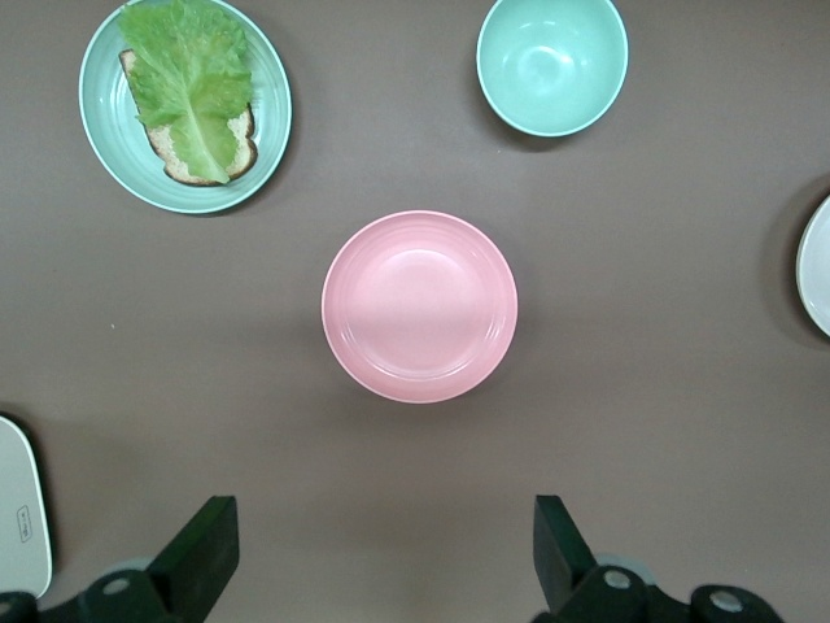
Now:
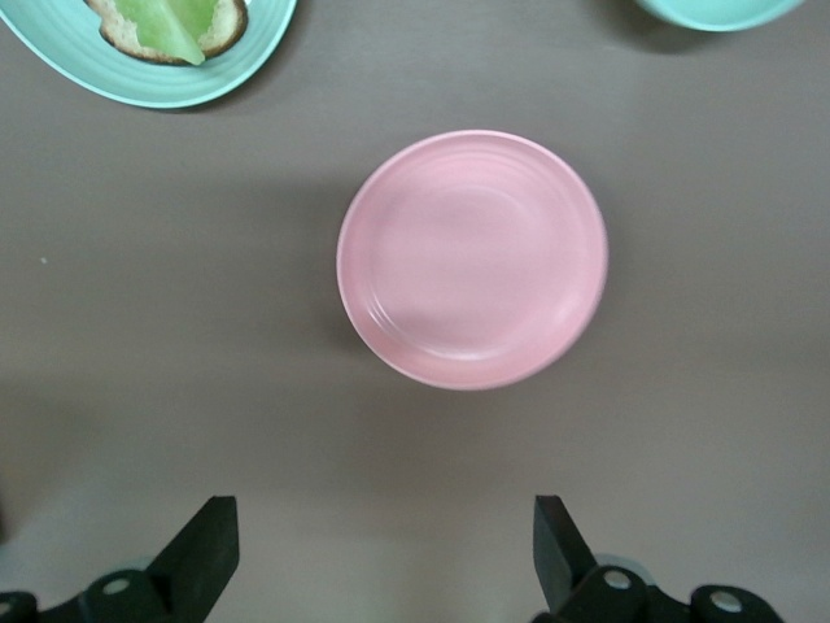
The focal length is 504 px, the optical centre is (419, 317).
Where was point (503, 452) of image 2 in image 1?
[467, 461]
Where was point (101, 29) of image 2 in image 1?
[164, 168]
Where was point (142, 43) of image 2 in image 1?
[190, 174]
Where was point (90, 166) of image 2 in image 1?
[149, 256]
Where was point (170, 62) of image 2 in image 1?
[207, 185]
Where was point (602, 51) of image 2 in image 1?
[494, 154]
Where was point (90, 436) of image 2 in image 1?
[135, 467]
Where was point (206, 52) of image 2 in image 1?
[231, 176]
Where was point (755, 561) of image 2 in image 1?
[704, 555]
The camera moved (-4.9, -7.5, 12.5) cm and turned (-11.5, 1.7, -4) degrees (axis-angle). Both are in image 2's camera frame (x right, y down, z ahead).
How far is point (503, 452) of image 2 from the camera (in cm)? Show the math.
Match in image 1: (467, 461)
Lens distortion: small
Without the rotation = (467, 461) rotated by (11.5, -1.7, 4) degrees = (444, 358)
Parallax in y = 358 - 452 = -94 px
Pixels from centre = 358 - 317 = 41 px
Depth = (focal length * move down - pixels from centre * move ahead) / parallax = (504 * (-7.5) - 41 * 12.5) / (-94) = (-3780 - 512.5) / (-94) = -4292.5 / (-94) = 45.7 cm
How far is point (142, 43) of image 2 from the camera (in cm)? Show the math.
Match in image 1: (190, 174)
Lens distortion: small
Without the rotation = (190, 174) rotated by (11.5, -1.7, 4) degrees = (166, 35)
Parallax in x = 166 - 142 = 24 px
Pixels from centre = 166 - 419 = -253 px
Depth = (focal length * move right - pixels from centre * move ahead) / parallax = (504 * (-4.9) - (-253) * 12.5) / 24 = (-2469.6 - (-3162.5)) / 24 = 692.9 / 24 = 28.9 cm
